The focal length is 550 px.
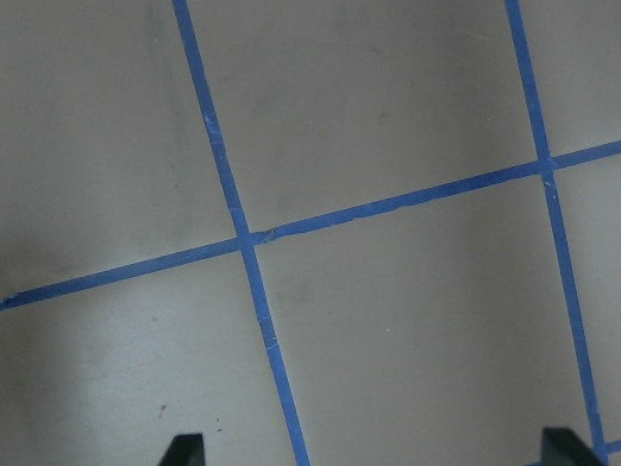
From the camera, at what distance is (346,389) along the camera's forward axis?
0.43 metres

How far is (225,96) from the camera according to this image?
412 millimetres

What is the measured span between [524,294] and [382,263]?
116 mm

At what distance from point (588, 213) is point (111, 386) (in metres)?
0.40

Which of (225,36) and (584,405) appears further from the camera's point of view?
(584,405)

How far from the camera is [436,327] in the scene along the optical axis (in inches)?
17.01

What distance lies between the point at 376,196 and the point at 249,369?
6.55 inches

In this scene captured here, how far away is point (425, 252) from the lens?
42.6 cm

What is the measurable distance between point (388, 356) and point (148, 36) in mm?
300

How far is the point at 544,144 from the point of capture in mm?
421

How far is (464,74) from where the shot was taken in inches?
16.34

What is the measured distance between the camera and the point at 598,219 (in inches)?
16.83

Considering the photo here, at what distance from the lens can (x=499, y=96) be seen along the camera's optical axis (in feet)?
1.37

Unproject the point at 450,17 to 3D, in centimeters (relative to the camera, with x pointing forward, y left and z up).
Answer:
(41.1, -10.4, 16.0)

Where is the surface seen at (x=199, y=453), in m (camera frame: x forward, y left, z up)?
(0.138, 0.028, -0.055)

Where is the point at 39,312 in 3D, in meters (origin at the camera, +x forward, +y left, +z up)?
(0.424, 0.204, -0.060)

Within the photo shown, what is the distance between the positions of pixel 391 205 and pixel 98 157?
0.727 ft

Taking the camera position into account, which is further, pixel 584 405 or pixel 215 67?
pixel 584 405

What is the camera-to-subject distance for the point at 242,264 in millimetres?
424

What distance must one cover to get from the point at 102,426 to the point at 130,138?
0.22m
